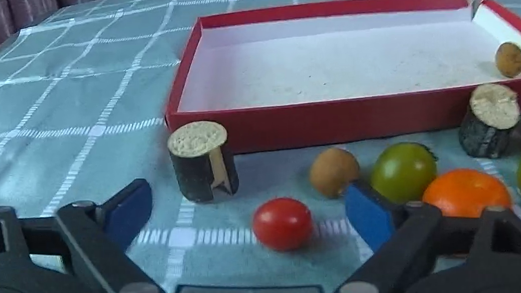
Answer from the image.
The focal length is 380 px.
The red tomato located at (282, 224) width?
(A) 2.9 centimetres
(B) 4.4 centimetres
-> (A)
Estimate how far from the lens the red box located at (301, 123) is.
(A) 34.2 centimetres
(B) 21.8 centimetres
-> (B)
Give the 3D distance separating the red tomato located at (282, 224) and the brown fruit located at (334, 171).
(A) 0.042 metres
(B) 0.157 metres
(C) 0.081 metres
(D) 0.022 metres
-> (A)
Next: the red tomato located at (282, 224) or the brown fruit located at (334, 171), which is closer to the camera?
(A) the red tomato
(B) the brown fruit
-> (A)
